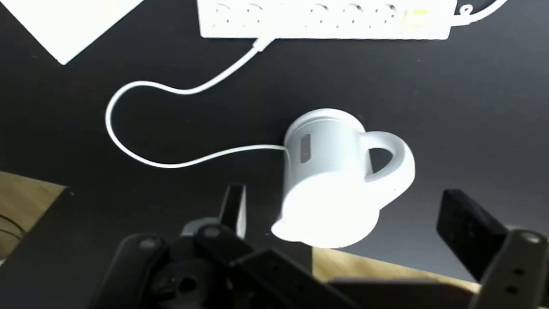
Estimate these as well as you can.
(1) Locate the counter with one point. Answer unknown if you can't see it.
Solution: (x=496, y=118)
(2) Check if the kettle is closer to camera than the surface at (x=129, y=285). (yes/no)
Answer unknown if you can't see it.
Solution: no
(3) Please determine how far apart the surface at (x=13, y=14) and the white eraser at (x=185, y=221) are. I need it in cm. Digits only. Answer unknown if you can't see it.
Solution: unknown
